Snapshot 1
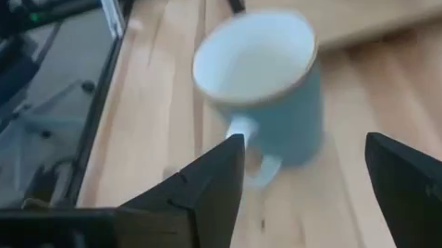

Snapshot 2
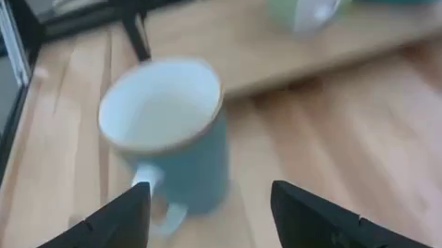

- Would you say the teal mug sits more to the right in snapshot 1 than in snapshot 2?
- yes
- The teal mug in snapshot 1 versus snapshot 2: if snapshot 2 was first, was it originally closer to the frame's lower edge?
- yes
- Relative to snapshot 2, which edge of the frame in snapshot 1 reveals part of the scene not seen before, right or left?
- left
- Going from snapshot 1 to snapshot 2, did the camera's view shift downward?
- no
